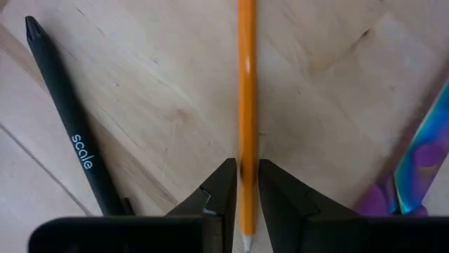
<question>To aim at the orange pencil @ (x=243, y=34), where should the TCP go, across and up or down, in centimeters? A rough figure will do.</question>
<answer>0 cm left, 6 cm up</answer>
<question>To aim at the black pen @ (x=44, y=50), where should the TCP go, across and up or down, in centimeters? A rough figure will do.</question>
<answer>10 cm left, 5 cm up</answer>
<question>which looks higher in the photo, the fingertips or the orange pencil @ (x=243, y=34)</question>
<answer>the orange pencil @ (x=243, y=34)</answer>
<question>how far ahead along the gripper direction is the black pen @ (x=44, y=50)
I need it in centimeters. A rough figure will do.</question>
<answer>around 2 cm</answer>
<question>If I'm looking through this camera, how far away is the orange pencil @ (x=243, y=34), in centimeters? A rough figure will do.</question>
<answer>around 10 cm</answer>
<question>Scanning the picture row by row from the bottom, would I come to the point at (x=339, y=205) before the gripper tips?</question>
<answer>yes</answer>
